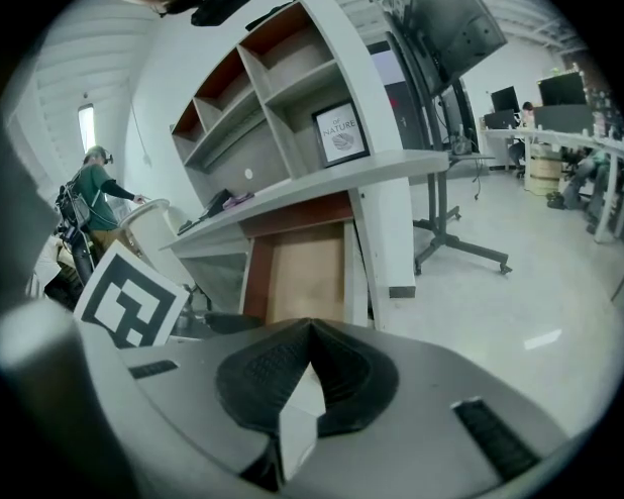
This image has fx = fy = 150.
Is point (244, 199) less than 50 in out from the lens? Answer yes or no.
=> yes
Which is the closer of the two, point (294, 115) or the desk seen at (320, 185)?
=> Depth-wise, of point (294, 115) and the desk seen at (320, 185), the nearer is the desk seen at (320, 185).
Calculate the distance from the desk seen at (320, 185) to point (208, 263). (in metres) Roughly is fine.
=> The Euclidean distance from the desk seen at (320, 185) to point (208, 263) measures 0.84 m.
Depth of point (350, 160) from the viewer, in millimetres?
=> The estimated depth of point (350, 160) from the camera is 410 mm.
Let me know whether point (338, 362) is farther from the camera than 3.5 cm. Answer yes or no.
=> yes
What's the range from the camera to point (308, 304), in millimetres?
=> The depth of point (308, 304) is 244 mm.
